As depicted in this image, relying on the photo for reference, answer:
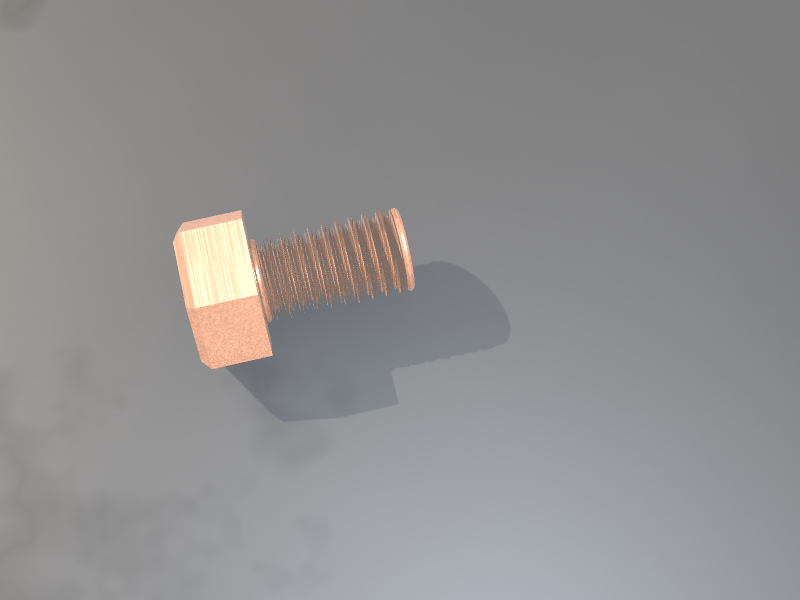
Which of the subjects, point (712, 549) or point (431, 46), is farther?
point (431, 46)

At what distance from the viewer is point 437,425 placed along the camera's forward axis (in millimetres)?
335

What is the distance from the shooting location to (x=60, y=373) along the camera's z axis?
339 millimetres

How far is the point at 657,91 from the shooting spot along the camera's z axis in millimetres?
363

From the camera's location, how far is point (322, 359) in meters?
0.340

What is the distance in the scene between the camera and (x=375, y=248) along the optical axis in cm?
32.5

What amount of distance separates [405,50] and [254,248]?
2.96 inches

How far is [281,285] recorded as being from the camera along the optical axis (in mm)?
323

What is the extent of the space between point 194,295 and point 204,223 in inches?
0.78

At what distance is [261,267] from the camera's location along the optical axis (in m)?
0.321

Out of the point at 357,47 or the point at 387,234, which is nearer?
the point at 387,234

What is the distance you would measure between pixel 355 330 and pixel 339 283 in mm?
20

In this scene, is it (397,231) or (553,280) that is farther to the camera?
(553,280)

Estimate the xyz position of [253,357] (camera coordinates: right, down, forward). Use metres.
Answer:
(-0.032, 0.013, 0.323)

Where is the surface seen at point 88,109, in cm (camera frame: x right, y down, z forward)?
(-7.7, -4.7, 36.2)

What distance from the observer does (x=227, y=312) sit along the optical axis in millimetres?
314

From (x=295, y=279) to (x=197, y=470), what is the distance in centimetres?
4.9

